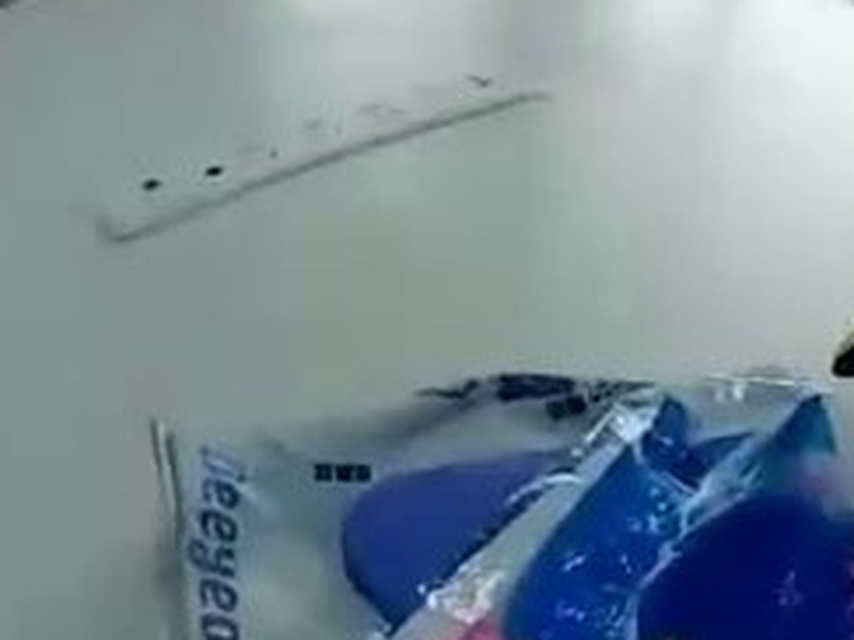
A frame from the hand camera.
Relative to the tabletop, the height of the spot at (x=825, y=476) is 4.3 cm.
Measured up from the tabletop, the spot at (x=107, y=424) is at 0.0 cm.
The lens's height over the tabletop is 18.4 cm.
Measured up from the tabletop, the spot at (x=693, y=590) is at 3.8 cm.
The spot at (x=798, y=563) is 3.6 cm above the tabletop.
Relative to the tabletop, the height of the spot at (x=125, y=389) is 0.0 cm.
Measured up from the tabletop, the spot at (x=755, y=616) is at 3.2 cm.
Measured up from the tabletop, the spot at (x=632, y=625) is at 4.2 cm.
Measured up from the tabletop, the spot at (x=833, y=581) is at 3.4 cm.
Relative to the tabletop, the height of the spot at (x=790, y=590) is 3.4 cm.
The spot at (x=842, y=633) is 3.2 cm above the tabletop.
